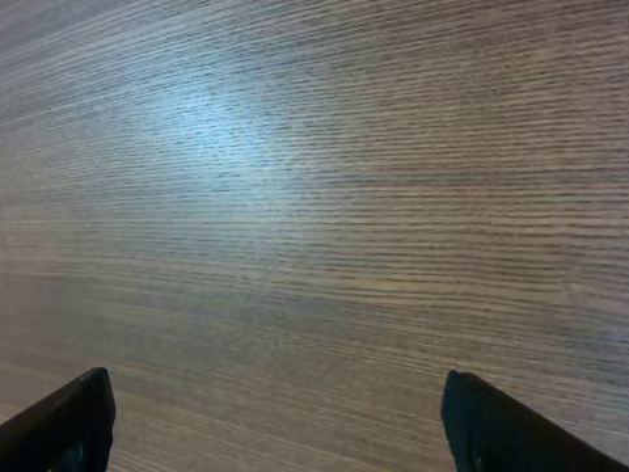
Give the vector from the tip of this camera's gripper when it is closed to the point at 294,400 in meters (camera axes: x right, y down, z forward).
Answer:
(-0.005, 0.051, 0.125)

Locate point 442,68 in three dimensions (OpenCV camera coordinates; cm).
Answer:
(4.8, -6.3, 16.2)

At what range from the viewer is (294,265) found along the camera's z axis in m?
0.205

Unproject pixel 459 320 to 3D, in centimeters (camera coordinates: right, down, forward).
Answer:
(5.9, 3.5, 17.8)

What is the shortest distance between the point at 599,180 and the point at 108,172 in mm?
240

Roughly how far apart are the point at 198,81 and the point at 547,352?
0.194 meters

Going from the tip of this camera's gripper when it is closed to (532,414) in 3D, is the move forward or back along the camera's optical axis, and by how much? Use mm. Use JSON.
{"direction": "back", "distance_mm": 21}

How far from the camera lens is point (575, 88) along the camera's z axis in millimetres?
147

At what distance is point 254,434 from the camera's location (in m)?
0.236

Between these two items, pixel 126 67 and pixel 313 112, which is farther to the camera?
pixel 126 67

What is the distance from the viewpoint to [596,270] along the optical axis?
0.509 feet

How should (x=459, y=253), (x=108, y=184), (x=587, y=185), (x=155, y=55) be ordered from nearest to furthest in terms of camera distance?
1. (x=587, y=185)
2. (x=459, y=253)
3. (x=155, y=55)
4. (x=108, y=184)

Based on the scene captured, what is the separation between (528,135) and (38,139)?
28.0cm

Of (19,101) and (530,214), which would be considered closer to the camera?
(530,214)

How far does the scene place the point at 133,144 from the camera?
23.2 cm

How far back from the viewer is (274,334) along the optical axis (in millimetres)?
217

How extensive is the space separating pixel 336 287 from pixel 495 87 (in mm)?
104

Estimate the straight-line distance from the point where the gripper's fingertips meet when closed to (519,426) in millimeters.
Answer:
46

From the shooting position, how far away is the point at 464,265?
0.567 ft

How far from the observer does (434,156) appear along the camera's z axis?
0.556ft

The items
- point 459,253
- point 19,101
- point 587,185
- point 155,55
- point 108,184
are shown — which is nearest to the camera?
point 587,185

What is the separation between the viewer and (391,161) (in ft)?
0.580

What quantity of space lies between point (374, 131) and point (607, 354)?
0.391ft

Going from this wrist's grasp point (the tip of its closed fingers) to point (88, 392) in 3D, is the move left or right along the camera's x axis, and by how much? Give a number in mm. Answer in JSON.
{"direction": "left", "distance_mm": 37}

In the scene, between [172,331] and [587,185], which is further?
[172,331]

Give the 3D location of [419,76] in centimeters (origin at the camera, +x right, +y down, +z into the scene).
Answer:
(4.0, -6.1, 16.6)

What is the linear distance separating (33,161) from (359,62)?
0.229 metres
